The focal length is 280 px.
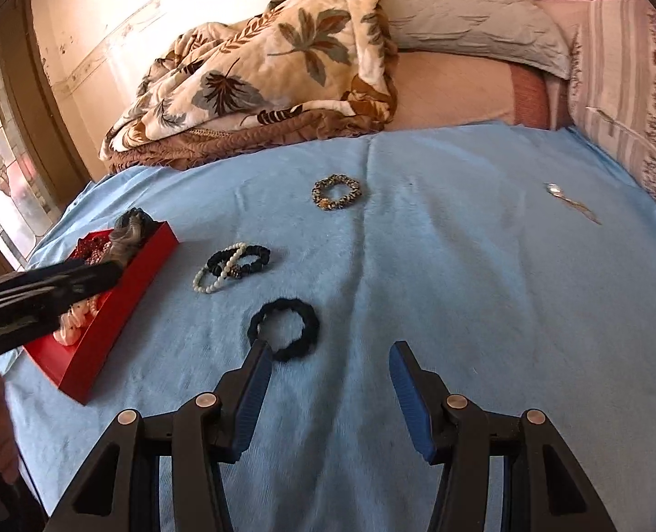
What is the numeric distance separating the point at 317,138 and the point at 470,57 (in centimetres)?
34.4

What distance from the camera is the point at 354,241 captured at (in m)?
0.258

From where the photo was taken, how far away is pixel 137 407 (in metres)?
0.167

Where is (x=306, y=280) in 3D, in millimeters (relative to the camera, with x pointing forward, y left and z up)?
(236, 18, -12)

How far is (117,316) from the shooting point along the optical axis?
228 millimetres

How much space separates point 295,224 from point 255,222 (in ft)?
0.174

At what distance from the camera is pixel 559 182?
26.0 cm

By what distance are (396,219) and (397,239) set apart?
30 millimetres

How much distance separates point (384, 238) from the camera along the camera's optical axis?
9.94 inches

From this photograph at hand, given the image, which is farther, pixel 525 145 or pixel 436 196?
pixel 525 145

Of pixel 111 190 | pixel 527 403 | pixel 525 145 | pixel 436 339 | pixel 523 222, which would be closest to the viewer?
pixel 527 403

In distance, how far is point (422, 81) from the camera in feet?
1.349

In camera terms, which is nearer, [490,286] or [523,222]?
[490,286]

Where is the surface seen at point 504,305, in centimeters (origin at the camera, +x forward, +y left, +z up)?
(17.5, -12.9, -2.8)

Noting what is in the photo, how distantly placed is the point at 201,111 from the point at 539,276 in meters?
0.575

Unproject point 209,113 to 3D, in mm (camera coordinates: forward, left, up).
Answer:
(438, 224, 290)

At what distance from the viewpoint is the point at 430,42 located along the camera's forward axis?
0.347 metres

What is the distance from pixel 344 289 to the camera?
0.220 metres

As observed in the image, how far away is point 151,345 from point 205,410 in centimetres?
19.7

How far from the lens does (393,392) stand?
6.05 inches

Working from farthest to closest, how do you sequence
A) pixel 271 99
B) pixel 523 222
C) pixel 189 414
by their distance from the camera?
1. pixel 271 99
2. pixel 523 222
3. pixel 189 414

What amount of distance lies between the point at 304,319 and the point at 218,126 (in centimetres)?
46.3

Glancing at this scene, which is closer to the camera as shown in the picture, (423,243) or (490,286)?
(490,286)
